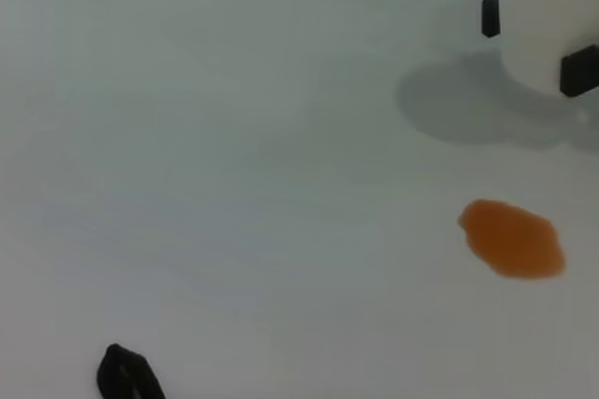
the stain at (514,239) width: 1.6 inches
